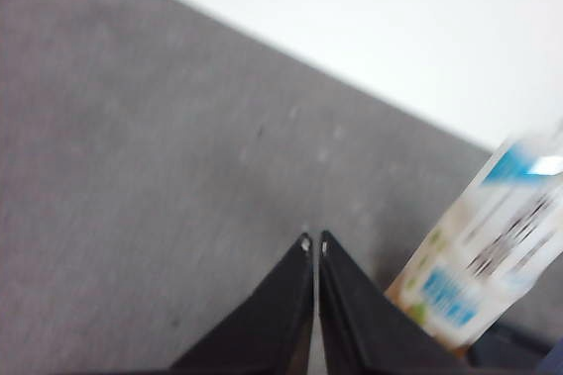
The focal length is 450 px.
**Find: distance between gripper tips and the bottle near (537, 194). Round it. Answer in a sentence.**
The distance from the fingertips to the bottle near (537, 194) is 0.16 m.

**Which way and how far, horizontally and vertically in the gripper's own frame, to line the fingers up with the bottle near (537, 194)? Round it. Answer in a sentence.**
To center the bottle near (537, 194) on the tool axis, the gripper moves 0.11 m to the right and 0.04 m down.

